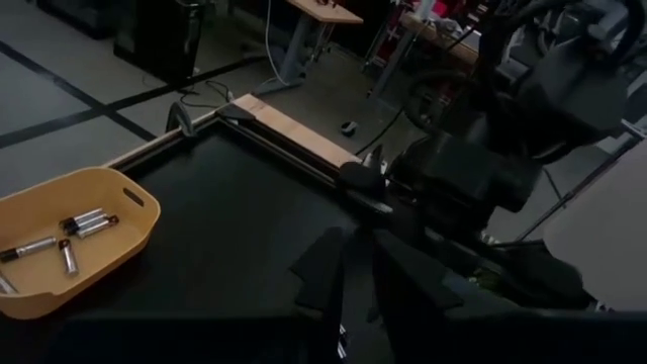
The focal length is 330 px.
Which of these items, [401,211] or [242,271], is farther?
[242,271]

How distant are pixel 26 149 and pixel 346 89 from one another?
97.69 inches

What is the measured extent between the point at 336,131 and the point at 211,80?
3.270 ft

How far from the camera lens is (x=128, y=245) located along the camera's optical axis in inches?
14.79

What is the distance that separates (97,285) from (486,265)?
0.369 meters

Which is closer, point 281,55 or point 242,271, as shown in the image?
point 242,271

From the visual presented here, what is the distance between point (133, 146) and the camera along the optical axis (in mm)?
1622

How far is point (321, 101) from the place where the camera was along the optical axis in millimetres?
2790

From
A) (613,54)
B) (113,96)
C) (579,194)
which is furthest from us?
(113,96)

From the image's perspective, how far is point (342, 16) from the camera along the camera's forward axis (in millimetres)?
2372

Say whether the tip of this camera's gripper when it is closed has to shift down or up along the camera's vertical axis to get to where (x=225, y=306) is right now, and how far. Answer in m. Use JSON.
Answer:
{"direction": "down", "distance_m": 0.121}

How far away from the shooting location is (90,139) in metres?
1.538

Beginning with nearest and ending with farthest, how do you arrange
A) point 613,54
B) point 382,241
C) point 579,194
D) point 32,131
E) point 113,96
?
1. point 382,241
2. point 613,54
3. point 579,194
4. point 32,131
5. point 113,96

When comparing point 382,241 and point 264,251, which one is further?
point 264,251

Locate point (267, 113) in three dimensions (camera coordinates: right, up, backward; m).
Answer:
(-0.132, 0.161, -0.739)

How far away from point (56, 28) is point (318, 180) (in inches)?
96.09

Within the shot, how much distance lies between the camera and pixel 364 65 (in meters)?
3.703

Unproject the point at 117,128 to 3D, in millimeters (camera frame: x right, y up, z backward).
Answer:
(-1063, 288, -1661)

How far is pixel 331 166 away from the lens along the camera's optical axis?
2.157ft

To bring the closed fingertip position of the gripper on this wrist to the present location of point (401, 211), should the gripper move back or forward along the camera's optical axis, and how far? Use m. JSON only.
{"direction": "forward", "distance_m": 0.145}

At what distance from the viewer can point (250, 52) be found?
120.16 inches

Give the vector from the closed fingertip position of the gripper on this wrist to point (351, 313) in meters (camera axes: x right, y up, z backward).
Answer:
(0.024, -0.154, -0.330)

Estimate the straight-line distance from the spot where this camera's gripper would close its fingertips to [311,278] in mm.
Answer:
43

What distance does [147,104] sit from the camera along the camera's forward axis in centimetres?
189.6

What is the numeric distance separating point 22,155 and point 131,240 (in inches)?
55.44

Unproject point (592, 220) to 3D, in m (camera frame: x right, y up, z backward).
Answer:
(0.338, -0.045, -0.409)

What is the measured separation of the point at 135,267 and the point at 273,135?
1.177ft
